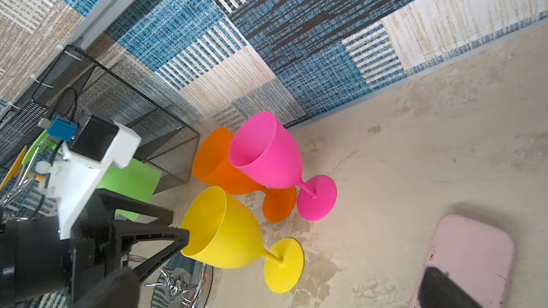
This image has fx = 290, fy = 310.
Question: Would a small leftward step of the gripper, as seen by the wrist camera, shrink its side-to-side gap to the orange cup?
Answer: yes

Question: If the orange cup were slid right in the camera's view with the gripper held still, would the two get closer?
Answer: yes

